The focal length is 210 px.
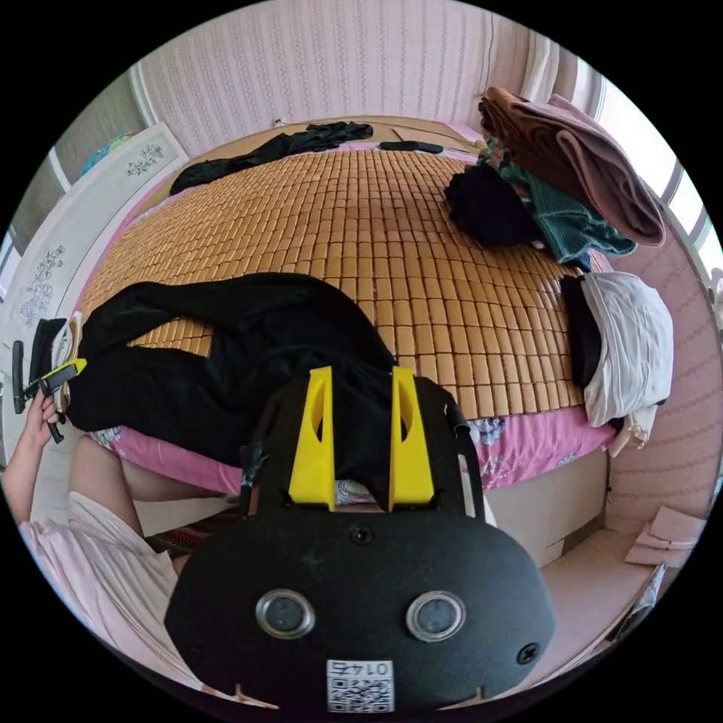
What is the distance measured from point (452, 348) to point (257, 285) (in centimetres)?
28.9

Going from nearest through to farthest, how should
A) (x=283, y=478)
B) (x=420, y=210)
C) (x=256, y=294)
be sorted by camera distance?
(x=283, y=478), (x=256, y=294), (x=420, y=210)

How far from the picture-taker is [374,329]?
249 mm

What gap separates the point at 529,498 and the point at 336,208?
1.19 m

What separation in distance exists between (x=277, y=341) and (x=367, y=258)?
187 mm

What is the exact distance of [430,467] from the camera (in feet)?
0.22

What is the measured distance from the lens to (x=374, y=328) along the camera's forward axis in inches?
9.83

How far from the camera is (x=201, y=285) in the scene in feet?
0.98

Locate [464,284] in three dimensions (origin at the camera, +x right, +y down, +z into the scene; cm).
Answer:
(15.5, -13.1, 28.5)

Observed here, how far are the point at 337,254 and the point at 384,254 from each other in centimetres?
7.6

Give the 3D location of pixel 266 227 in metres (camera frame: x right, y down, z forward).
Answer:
(-0.198, -0.296, 0.353)

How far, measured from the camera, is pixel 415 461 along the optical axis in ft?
0.22

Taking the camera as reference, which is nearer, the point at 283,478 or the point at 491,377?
the point at 283,478

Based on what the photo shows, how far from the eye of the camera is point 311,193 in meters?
0.38

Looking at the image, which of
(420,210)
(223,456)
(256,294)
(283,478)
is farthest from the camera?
(420,210)

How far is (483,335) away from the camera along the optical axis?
261 millimetres

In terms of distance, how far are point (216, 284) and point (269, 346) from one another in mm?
173

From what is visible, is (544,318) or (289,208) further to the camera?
(289,208)

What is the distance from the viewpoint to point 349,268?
0.30m

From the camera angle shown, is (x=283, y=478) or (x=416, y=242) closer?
(x=283, y=478)

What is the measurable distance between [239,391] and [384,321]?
0.670 feet

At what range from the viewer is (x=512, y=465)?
217mm

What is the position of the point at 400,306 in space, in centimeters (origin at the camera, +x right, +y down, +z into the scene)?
(5.1, -8.7, 27.6)
